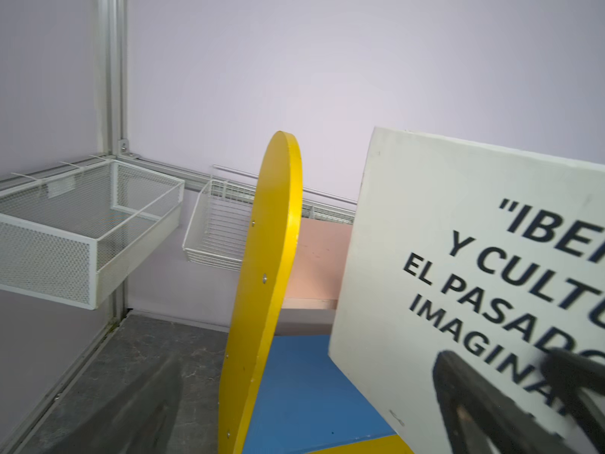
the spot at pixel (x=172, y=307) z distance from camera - 718 mm.
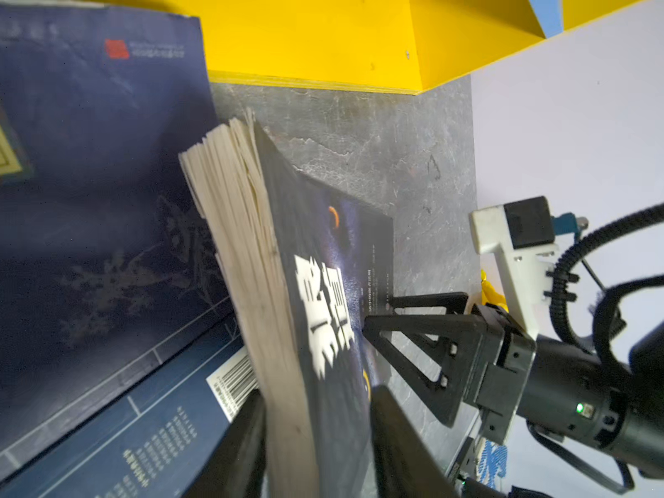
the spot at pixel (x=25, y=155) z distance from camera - 82 mm.
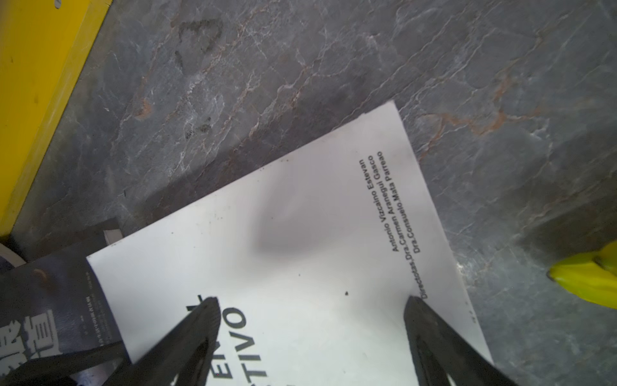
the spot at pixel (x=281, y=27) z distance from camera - 147 mm.
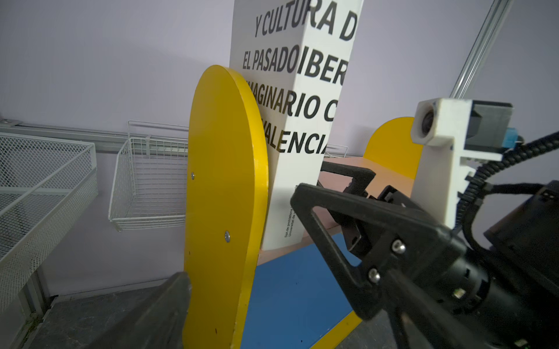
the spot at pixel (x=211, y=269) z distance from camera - 235 mm.
